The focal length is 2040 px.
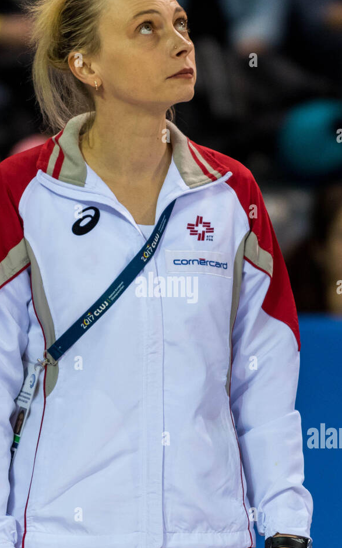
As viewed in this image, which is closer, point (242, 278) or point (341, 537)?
point (242, 278)

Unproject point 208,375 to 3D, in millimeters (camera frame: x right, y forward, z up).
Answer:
(67, 3599, -179)

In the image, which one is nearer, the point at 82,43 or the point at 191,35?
the point at 82,43

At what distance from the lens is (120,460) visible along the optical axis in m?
3.52

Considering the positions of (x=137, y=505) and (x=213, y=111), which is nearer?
(x=137, y=505)

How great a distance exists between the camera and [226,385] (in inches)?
147

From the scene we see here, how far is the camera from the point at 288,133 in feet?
27.0

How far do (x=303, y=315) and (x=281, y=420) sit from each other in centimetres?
147

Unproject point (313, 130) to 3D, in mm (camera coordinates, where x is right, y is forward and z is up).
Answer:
(567, 8139, 569)

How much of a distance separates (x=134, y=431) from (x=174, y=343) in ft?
0.56

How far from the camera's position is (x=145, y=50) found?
11.9 ft

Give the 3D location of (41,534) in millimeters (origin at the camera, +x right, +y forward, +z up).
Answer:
(-224, 3519, -450)

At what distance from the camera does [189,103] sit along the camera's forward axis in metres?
8.08

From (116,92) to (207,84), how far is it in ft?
14.8

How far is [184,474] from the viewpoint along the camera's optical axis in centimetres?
353

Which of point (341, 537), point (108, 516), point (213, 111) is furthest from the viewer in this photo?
point (213, 111)

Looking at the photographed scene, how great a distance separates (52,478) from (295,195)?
4.53m

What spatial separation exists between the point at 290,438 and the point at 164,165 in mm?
557

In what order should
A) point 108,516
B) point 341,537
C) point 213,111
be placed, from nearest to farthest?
point 108,516 < point 341,537 < point 213,111

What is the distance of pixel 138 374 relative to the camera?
11.6ft

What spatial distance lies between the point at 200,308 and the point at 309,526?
1.50ft

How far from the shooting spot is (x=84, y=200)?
3622 mm

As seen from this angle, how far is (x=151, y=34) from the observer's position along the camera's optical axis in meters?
3.66
